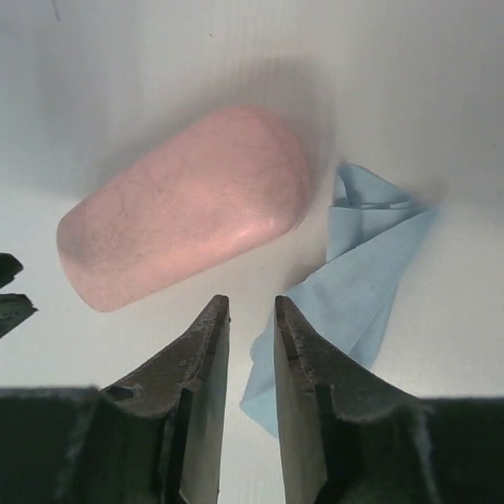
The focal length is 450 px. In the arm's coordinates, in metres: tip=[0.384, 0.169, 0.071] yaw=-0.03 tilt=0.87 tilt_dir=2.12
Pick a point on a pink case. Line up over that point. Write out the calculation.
Pink case: pixel (210, 196)
Spot straight below the gripper: (318, 272)
Gap right in the image ≈ -0.038 m
Gap up in the image ≈ 0.032 m
Image right, in the arm's axes = (cos(yaw), sin(yaw)) = (cos(-0.03), sin(-0.03)) = (1.000, -0.030)
Image up, in the arm's axes = (-sin(yaw), cos(yaw)) = (0.030, 1.000)
Move = gap right × image right + gap up × image up = -0.038 × (1.000, -0.030) + 0.032 × (0.030, 1.000) = (-0.037, 0.033) m
New position = tip + move = (0.384, 0.169) + (-0.037, 0.033) = (0.347, 0.202) m
Distance to move = √((-0.037)² + 0.033²) = 0.050 m
Lined up to begin with (within 0.02 m)? 0.050 ≥ 0.02, so no
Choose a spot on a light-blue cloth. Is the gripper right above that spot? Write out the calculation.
Light-blue cloth: pixel (380, 225)
Spot straight below the gripper: (318, 272)
Gap right in the image ≈ 0.023 m
Gap up in the image ≈ 0.021 m
Image right, in the arm's axes = (cos(yaw), sin(yaw)) = (cos(-0.03), sin(-0.03)) = (1.000, -0.030)
Image up, in the arm's axes = (-sin(yaw), cos(yaw)) = (0.030, 1.000)
Move = gap right × image right + gap up × image up = 0.023 × (1.000, -0.030) + 0.021 × (0.030, 1.000) = (0.024, 0.020) m
New position = tip + move = (0.384, 0.169) + (0.024, 0.020) = (0.408, 0.189) m
Distance to move = √(0.024² + 0.020²) = 0.031 m
Lined up (within 0.02 m)? 0.031 ≥ 0.02, so no
